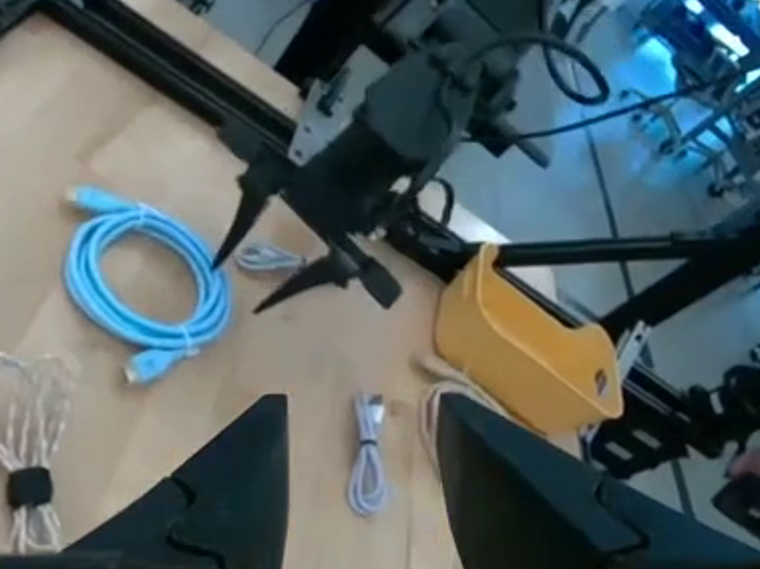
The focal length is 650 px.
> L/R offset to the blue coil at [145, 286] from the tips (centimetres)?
Maybe 13.4 centimetres left.
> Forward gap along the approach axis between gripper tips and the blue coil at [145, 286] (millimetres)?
Roughly 390 millimetres.
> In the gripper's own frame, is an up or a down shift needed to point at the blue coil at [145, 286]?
You'd move down.
